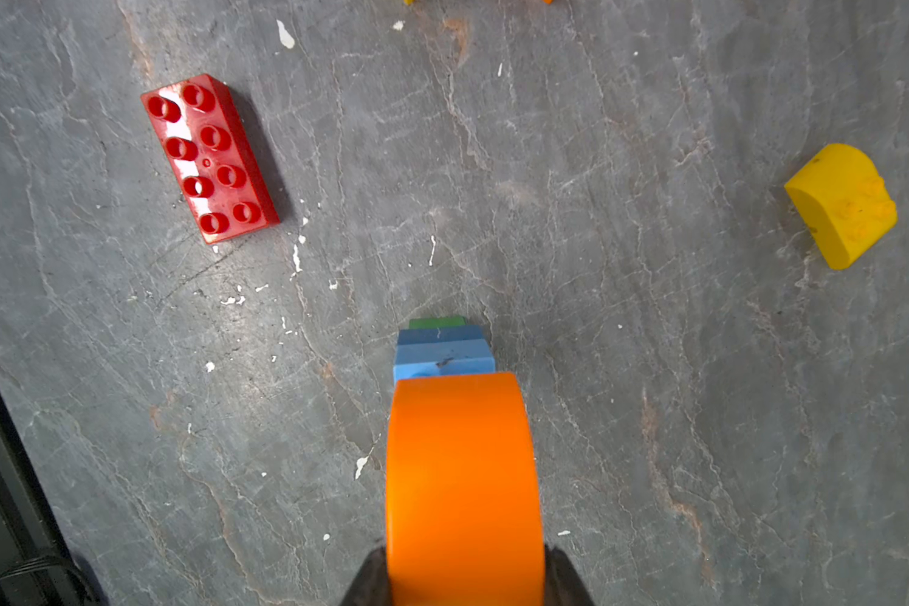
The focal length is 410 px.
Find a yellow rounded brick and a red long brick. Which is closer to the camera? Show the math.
Yellow rounded brick: pixel (841, 204), depth ≈ 22.4 cm
Red long brick: pixel (209, 158), depth ≈ 18.9 cm
Depths: 18.9 < 22.4
Closer to the camera: red long brick
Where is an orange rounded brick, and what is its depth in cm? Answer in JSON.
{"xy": [464, 475], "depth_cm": 8.8}
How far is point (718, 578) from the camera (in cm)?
31.8
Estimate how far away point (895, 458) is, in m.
0.303
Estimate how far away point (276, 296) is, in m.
0.226
